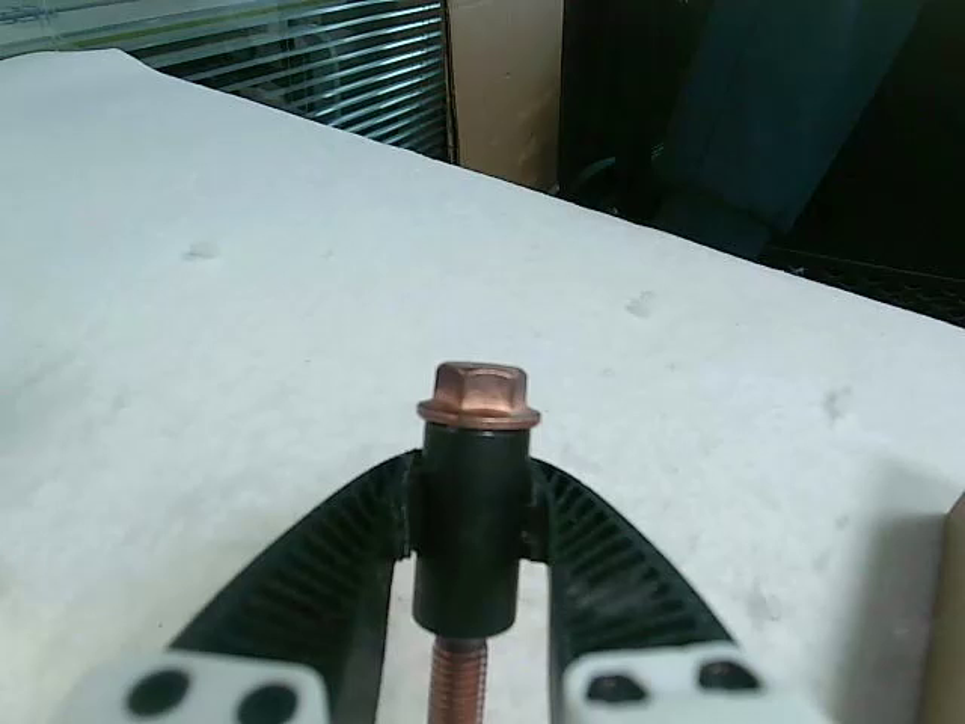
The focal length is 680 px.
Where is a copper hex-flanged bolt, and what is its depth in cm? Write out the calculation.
Location: (477, 395)
Edges: (478, 364), (478, 429)
Span in pixels = 429 − 364 = 65 px
Actual span ≈ 1.1 cm
Depth = focal length × actual span / span in pixels = 680 × 1.1 / 65 = 11.5 cm
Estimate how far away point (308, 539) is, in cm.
10.4
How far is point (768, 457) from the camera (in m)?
0.291
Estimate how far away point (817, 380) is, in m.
0.335
